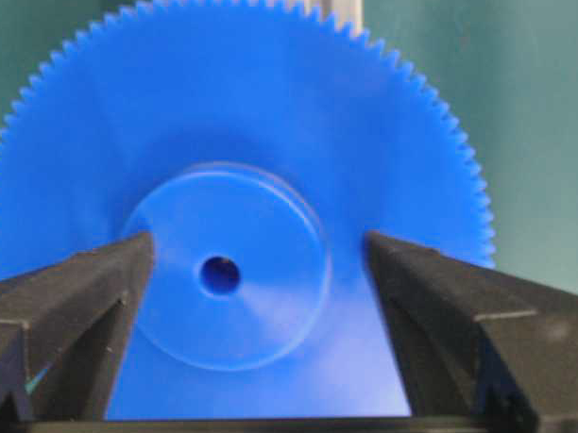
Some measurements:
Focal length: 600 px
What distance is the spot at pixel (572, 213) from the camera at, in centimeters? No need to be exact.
27 cm

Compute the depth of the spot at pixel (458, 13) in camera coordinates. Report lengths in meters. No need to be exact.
0.25 m

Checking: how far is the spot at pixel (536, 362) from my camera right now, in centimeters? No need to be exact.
9 cm

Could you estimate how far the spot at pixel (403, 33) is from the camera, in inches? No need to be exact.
10 in

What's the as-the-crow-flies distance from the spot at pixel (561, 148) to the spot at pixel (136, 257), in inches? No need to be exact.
8 in

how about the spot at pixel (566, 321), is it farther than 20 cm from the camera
No

